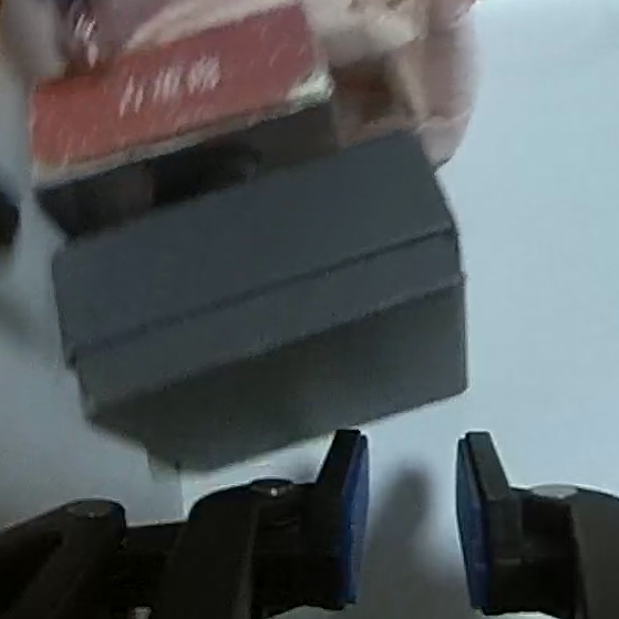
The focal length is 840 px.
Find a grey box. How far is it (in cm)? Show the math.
Position in the image: (272, 311)
Edges: (75, 375), (458, 253)
Apparent size = √((458 - 75)² + (375 - 253)²) = 402 px
Actual size ≈ 7.1 cm
Distance from the camera = focal length · actual size / apparent size = 840 · 7.1 / 402 = 14.8 cm
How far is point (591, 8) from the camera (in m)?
0.240
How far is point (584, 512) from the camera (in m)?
0.095
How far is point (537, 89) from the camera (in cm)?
23.3
